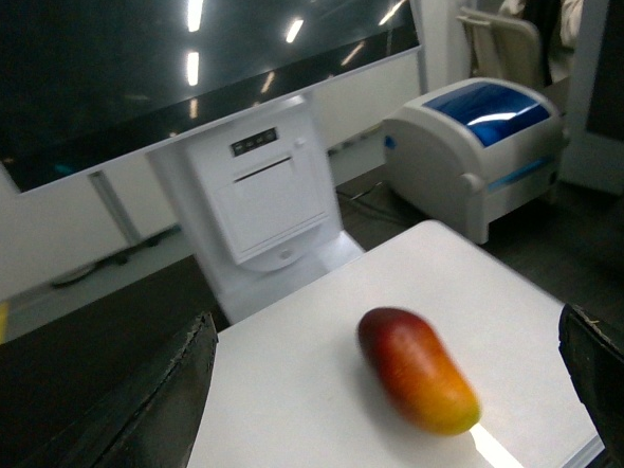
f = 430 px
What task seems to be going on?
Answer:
The gripper seems to be reaching to pick up the fruit from the white surface.
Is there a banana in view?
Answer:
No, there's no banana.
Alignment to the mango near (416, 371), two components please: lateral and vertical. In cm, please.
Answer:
Right 4.3 centimeters; down 18.0 centimeters
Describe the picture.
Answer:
A red and yellow mango-like fruit lies on a white surface between dark gripper fingers, with a white machine, a dark screen and a blue-and-white printer-like device behind it.
